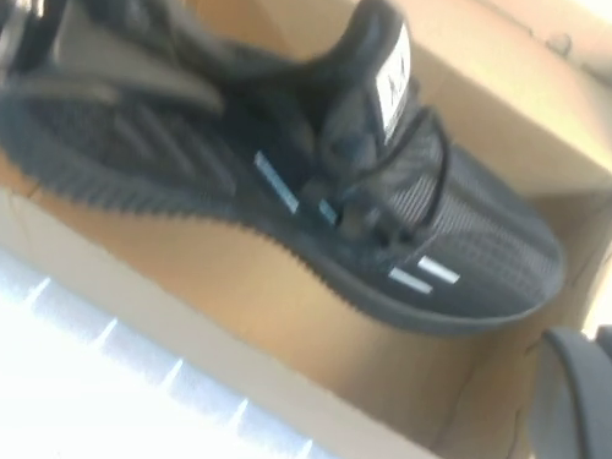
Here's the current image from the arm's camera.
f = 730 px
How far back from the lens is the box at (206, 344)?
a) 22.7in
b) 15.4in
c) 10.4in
b)

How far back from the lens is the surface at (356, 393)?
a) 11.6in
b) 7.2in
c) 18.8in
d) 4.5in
c)

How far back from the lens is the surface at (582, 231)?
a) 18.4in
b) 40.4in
a)

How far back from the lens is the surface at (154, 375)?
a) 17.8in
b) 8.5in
a)

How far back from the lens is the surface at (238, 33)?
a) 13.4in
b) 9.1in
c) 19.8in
c)

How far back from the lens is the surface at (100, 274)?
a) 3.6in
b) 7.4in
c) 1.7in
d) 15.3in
d)

